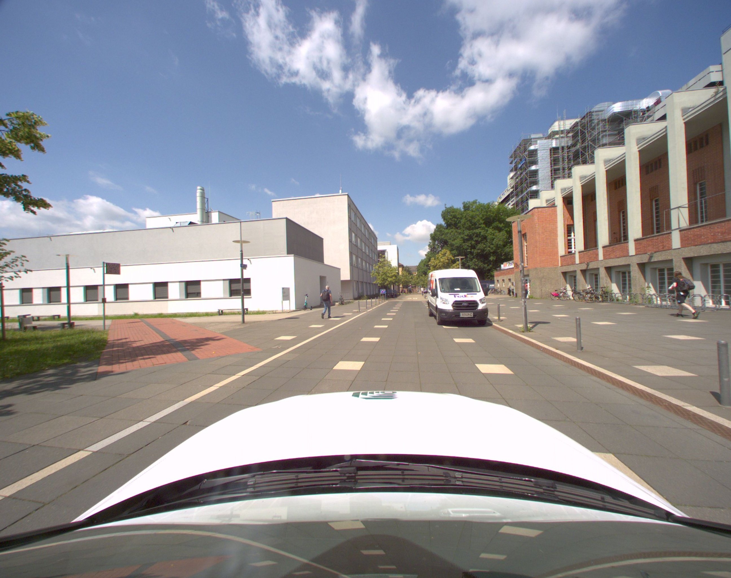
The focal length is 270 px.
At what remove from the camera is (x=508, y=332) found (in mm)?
9121

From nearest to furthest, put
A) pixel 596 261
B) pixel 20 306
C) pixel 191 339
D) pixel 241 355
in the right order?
pixel 241 355
pixel 191 339
pixel 596 261
pixel 20 306

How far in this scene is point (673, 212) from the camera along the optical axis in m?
15.1

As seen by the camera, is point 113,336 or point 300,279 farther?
point 300,279

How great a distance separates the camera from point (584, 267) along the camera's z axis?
23045 mm

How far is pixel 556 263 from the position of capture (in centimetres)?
2667

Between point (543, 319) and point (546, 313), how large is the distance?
254cm

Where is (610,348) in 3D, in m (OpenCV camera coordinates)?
(5.50, 1.38, 6.25)

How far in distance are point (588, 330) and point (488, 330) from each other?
2.93m

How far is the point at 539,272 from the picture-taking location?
26.9 meters

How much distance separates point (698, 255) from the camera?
46.0 feet

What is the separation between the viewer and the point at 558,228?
26631 mm

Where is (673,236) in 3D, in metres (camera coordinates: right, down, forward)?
(16.74, -2.77, 15.11)

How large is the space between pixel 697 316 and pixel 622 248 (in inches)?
429

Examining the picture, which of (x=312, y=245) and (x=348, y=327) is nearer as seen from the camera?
(x=348, y=327)

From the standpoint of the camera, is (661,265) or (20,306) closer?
(661,265)

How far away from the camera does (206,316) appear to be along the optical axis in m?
19.9

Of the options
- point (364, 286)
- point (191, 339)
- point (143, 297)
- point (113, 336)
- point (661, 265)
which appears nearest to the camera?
point (191, 339)

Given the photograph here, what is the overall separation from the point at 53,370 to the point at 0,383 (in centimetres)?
75

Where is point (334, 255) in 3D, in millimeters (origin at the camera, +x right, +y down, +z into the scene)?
(-5511, -4767, 41291)

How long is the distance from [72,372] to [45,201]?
13.2 ft

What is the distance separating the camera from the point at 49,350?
738 cm

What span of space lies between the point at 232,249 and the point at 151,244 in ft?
28.3
